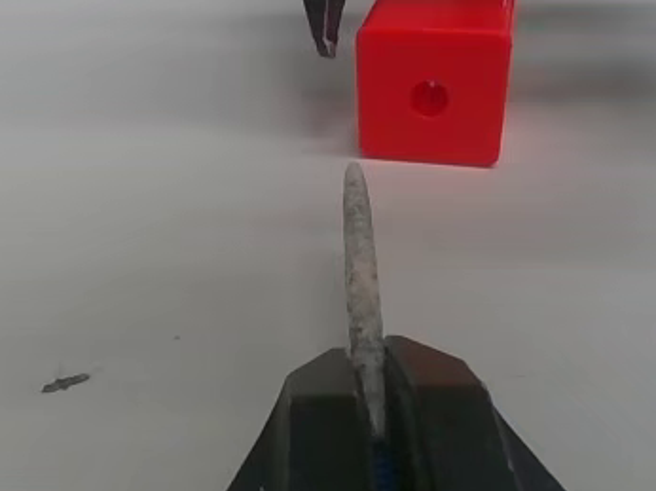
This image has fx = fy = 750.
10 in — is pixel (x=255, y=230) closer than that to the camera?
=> yes
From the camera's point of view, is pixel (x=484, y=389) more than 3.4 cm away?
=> yes
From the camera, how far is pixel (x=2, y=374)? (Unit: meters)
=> Maybe 0.120 m.
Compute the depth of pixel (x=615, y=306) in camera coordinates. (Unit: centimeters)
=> The depth is 12.4 cm.
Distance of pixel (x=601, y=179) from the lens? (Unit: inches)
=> I'd say 6.0 in.
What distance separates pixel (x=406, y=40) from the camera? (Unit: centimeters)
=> Close to 14.8 cm.
